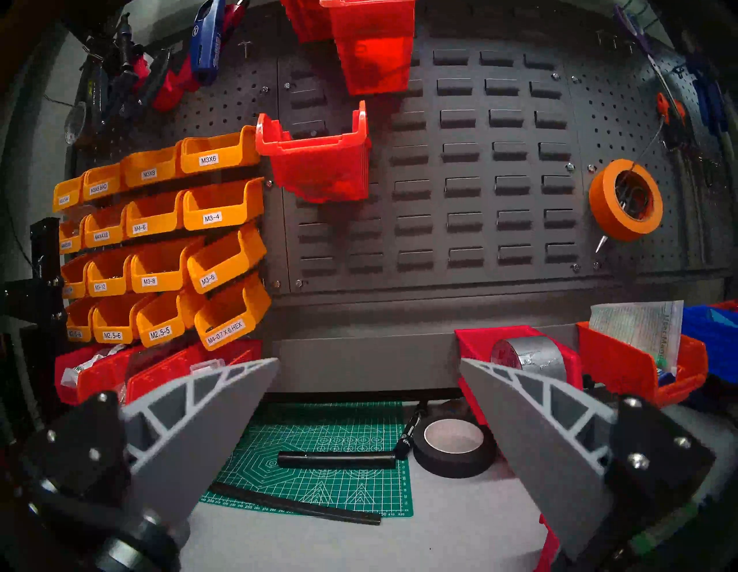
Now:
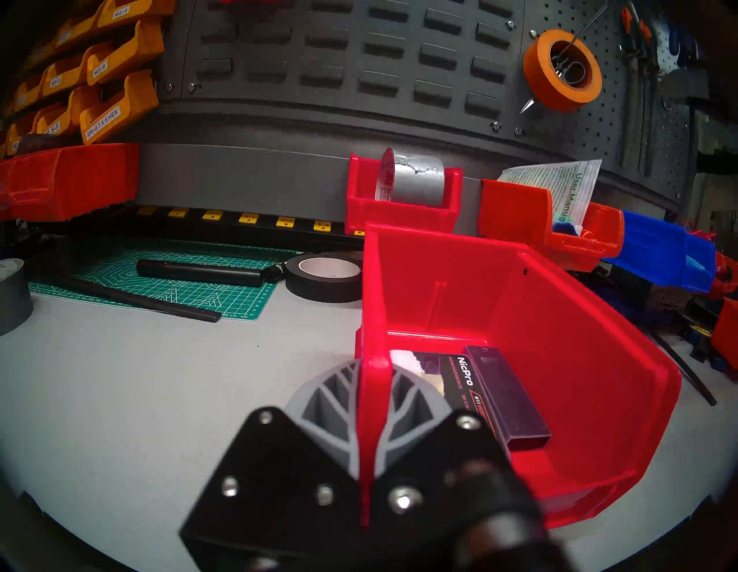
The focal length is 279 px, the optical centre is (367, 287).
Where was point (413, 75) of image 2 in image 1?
[495, 243]
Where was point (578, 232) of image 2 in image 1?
[675, 374]
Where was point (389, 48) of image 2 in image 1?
[469, 224]
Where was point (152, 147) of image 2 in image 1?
[274, 343]
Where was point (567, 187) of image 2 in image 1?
[658, 330]
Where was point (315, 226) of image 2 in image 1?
hidden
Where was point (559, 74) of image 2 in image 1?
[624, 205]
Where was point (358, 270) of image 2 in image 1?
[481, 436]
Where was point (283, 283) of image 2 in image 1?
[412, 456]
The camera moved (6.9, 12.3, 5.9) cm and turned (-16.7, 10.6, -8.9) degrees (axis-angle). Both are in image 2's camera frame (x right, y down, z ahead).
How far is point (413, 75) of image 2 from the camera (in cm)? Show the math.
Same point in image 1: (495, 243)
Lens distortion: too large to triangulate
Estimated depth ≈ 33.9 cm
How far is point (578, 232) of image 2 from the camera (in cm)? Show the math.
Same point in image 1: (675, 374)
Lens distortion: too large to triangulate
Estimated depth ≈ 26.7 cm
